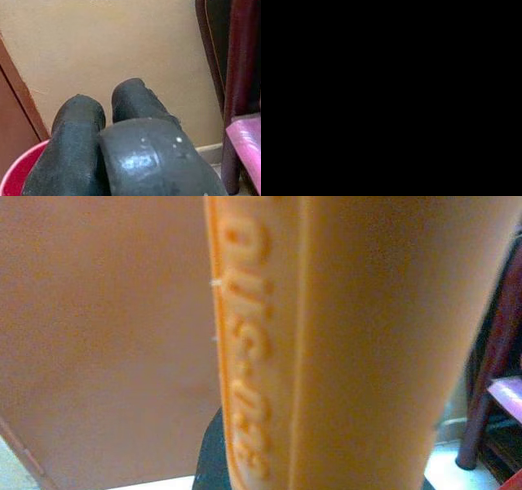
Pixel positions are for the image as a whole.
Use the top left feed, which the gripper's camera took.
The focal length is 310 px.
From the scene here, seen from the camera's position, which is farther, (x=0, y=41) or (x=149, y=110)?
(x=0, y=41)

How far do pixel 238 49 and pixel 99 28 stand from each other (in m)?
0.264

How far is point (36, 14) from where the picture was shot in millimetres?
597

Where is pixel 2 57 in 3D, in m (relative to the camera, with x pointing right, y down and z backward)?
(-0.278, -0.089, -0.652)

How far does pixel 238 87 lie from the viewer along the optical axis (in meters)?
0.632

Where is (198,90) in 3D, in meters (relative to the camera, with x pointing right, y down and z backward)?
(0.160, -0.020, -0.782)

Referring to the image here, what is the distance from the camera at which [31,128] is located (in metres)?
0.810

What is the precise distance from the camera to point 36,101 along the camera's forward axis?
2.458 feet

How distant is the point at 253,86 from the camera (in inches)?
24.55

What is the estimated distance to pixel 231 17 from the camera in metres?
0.540

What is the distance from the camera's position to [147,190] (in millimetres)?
64

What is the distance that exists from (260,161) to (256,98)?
0.124 meters

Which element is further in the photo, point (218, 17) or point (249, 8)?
point (218, 17)

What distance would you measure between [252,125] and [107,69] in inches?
12.38

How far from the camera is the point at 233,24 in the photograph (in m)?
0.543

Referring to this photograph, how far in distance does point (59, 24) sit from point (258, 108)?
0.430 m
